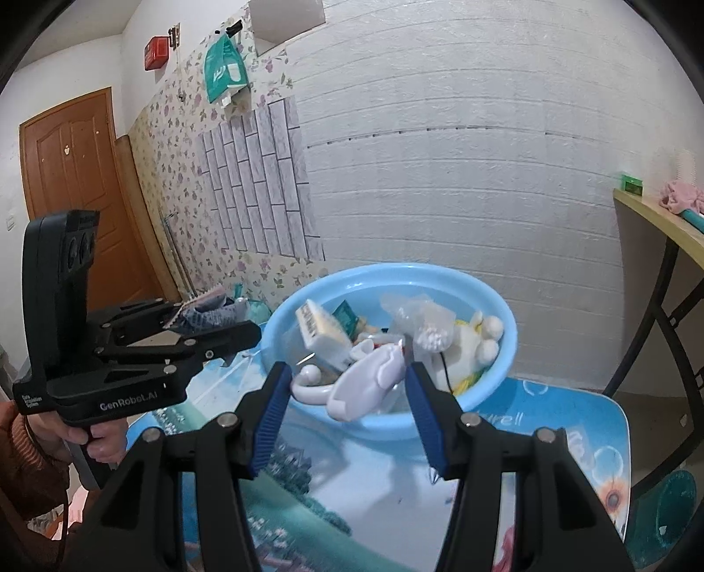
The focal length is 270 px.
distance camera to the surface at [210, 338] (mm)	143
farther target (the surface at [192, 309], the surface at [218, 229])	surface at [218, 229]
closer to camera (the surface at [231, 430] vs the surface at [146, 181])	surface at [231, 430]
camera distance difference the surface at [295, 202] vs the surface at [341, 336] (mm)	658
straight-line distance the surface at [295, 202] to the surface at [231, 430] (mm)	908
distance from the surface at [146, 181] to the surface at [210, 338] (mm)	2049
